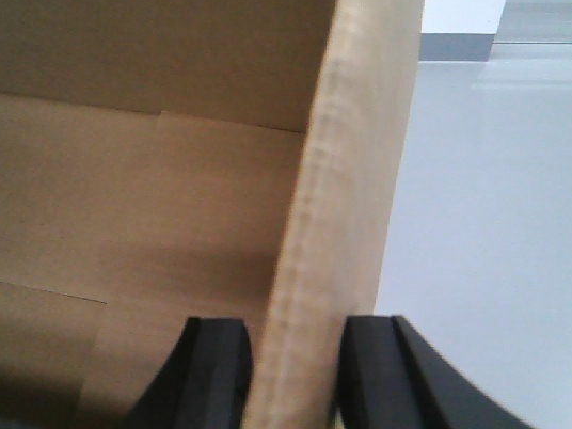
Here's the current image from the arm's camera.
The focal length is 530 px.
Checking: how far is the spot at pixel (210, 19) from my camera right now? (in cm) 21.0 cm
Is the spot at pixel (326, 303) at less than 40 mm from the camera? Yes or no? no
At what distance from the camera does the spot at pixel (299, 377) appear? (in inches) 3.1 in
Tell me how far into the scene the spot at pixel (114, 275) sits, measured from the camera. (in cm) 32.7 cm
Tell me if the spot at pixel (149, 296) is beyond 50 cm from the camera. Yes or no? no
